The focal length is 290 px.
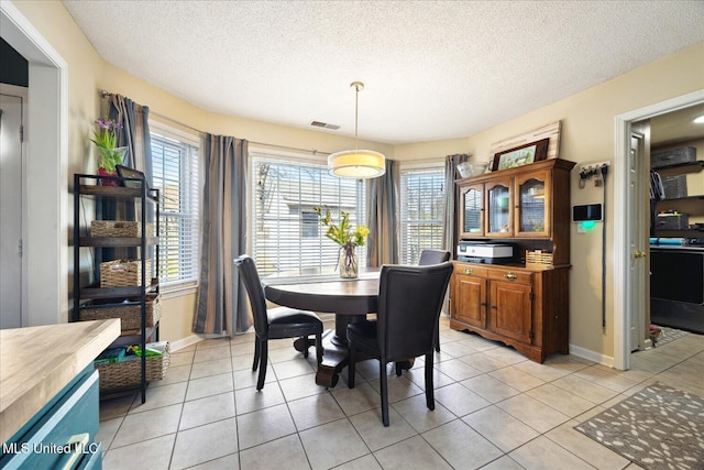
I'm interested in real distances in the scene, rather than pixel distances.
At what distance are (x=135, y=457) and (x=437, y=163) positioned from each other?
13.8 ft

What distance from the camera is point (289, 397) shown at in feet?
6.79

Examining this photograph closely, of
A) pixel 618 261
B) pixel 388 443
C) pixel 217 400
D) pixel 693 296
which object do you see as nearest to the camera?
pixel 388 443

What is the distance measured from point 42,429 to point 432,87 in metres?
3.10

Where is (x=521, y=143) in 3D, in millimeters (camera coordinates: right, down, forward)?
(1961, -1053, 3307)

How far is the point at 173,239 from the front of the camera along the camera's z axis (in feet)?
9.98

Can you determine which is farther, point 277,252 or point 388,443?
point 277,252

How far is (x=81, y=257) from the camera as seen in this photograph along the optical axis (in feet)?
6.63

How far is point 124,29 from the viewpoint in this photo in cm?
197

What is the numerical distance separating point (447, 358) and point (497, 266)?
1.07 m

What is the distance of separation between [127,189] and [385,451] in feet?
7.61

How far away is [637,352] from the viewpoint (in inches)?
112

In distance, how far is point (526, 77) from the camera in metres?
2.52

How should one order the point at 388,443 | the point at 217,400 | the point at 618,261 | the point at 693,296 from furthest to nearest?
1. the point at 693,296
2. the point at 618,261
3. the point at 217,400
4. the point at 388,443

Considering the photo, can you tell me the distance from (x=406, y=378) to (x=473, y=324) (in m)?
1.31

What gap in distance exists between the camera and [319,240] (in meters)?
4.00

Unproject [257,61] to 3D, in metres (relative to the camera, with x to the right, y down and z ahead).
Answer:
(-0.76, -1.40, 2.30)

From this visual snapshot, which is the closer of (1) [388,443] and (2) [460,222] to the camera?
(1) [388,443]

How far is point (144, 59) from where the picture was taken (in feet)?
7.59

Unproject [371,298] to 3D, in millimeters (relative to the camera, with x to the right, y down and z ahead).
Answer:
(128, 423, 1900)

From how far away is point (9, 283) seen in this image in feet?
5.84

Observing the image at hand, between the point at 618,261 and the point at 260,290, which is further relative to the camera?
the point at 618,261

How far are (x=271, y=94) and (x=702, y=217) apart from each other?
5.63 meters
